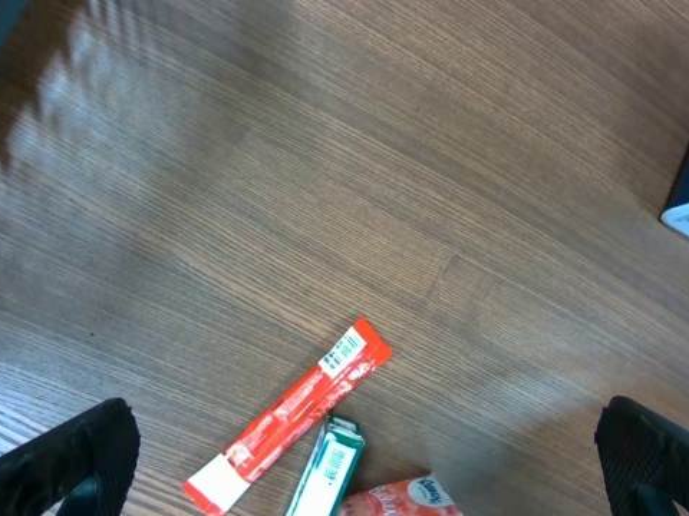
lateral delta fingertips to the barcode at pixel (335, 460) Left by 2.0 centimeters.
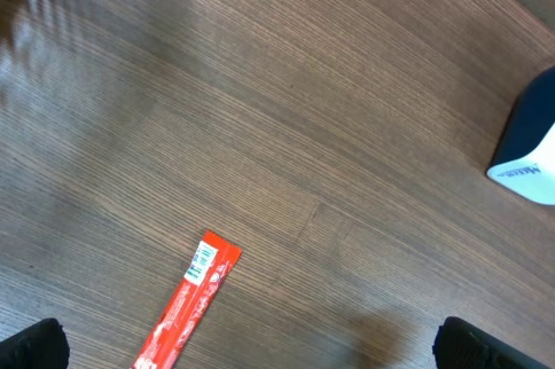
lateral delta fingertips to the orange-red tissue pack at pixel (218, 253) Left by 2.9 centimeters.
